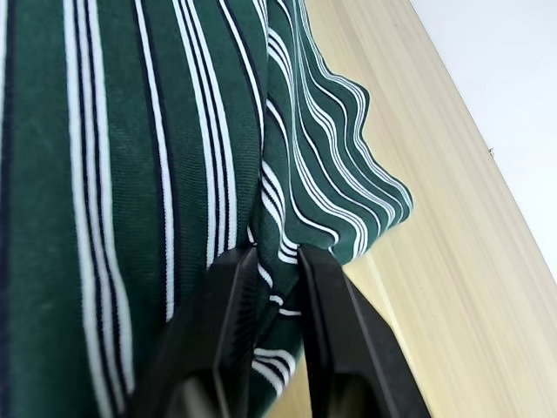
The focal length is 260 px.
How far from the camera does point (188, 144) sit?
0.092 m

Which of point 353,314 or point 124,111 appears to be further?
point 124,111

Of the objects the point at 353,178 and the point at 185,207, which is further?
the point at 353,178

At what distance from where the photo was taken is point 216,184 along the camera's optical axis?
0.305 feet

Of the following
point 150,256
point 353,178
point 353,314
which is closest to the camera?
point 353,314

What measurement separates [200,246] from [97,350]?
40 mm

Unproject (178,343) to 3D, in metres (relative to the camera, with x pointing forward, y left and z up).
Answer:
(0.059, 0.022, -0.026)

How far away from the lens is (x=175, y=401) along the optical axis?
0.164 feet

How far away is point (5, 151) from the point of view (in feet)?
0.228

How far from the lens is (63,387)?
0.224 ft

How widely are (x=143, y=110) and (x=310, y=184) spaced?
0.308ft

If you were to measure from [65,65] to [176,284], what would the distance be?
2.95 inches

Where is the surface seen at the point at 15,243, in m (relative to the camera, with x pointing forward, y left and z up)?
(0.068, 0.068, -0.005)

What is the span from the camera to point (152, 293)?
8.2 cm

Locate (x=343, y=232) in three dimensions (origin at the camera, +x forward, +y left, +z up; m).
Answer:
(0.155, -0.038, -0.004)

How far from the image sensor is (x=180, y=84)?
9.5cm

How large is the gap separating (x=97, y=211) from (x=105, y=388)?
0.051 meters

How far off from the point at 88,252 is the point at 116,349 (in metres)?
0.029

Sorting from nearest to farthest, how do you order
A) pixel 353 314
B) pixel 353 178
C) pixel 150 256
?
pixel 353 314
pixel 150 256
pixel 353 178

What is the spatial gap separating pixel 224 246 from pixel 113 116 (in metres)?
0.054

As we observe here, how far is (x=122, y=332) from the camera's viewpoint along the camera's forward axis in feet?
0.256

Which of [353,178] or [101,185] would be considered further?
[353,178]

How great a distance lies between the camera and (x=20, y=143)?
7.2cm
